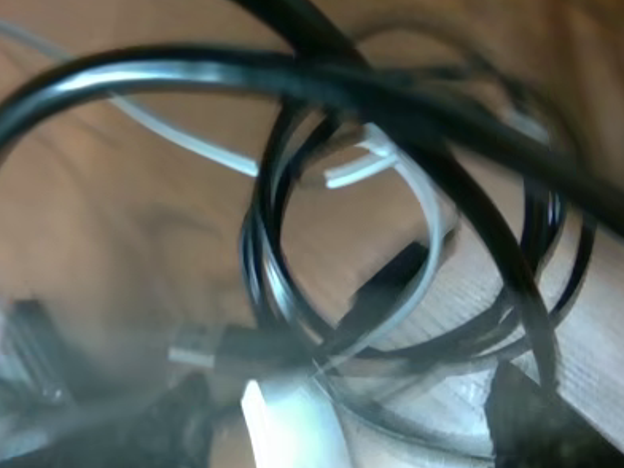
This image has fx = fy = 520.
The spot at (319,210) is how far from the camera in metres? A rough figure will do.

0.30 m

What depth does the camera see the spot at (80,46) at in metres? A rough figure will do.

0.49 m

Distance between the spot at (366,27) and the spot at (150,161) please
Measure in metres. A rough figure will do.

0.22 m

